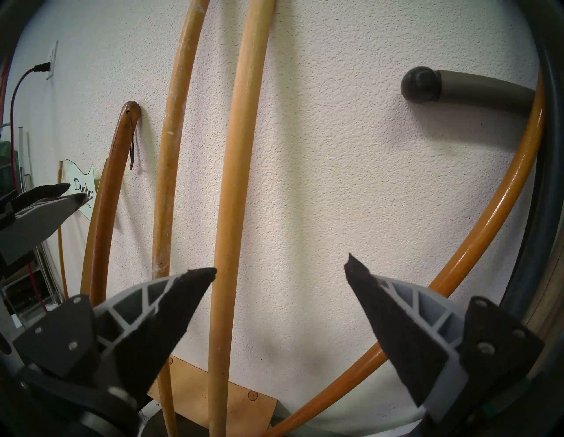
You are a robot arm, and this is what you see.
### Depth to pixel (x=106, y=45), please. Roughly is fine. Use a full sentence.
Pixel (x=106, y=45) appears at a camera distance of 33 cm.

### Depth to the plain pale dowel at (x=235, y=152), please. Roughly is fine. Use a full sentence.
The plain pale dowel at (x=235, y=152) appears at a camera distance of 23 cm.

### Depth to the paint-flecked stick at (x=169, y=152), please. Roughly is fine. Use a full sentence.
The paint-flecked stick at (x=169, y=152) appears at a camera distance of 26 cm.

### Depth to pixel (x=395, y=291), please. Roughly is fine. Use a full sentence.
Pixel (x=395, y=291) appears at a camera distance of 8 cm.

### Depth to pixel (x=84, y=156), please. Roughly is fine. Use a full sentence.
Pixel (x=84, y=156) appears at a camera distance of 44 cm.

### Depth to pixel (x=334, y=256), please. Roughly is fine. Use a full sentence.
Pixel (x=334, y=256) appears at a camera distance of 32 cm.

